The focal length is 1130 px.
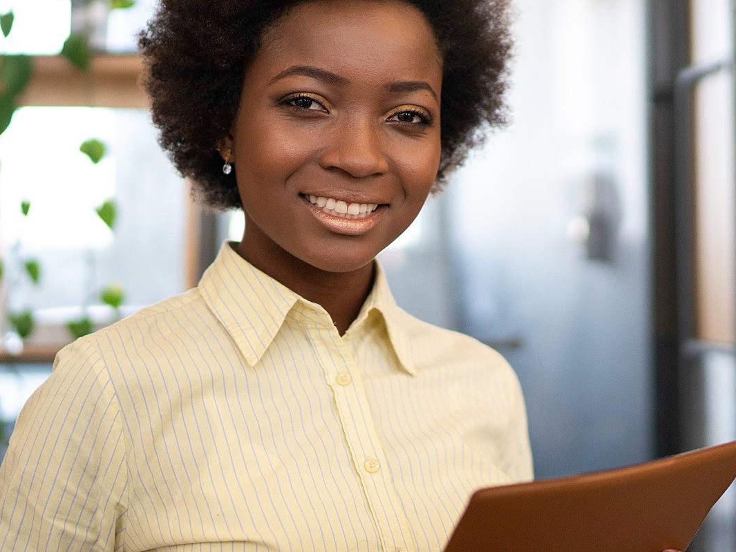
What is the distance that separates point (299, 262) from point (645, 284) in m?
1.54

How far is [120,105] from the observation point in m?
2.29

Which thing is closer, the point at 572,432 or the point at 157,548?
the point at 157,548

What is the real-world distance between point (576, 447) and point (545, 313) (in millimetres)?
302

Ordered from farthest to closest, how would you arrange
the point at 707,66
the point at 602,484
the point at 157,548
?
1. the point at 707,66
2. the point at 157,548
3. the point at 602,484

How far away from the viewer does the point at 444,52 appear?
1.22 meters

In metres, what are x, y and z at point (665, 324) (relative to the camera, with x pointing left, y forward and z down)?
(-0.67, 2.51, 0.11)

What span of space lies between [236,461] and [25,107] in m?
1.48

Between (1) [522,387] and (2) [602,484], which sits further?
(1) [522,387]

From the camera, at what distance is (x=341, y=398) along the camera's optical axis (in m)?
1.08

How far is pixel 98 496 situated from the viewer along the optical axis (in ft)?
3.28

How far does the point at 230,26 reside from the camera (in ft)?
3.67

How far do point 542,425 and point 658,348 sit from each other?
12.3 inches

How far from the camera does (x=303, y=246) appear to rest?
1.05 metres

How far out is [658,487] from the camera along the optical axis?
86cm

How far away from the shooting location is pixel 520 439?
1308 mm

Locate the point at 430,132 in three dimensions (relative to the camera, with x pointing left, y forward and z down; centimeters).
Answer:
(-6, 110, -14)

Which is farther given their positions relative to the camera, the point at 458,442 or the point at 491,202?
the point at 491,202

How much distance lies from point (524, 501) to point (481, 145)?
68cm

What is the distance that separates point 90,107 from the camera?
2.28 meters

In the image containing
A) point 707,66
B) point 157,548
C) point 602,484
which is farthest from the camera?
point 707,66

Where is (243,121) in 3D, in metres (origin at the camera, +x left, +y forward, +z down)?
(0.12, 1.09, -0.15)

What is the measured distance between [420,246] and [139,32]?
1276mm
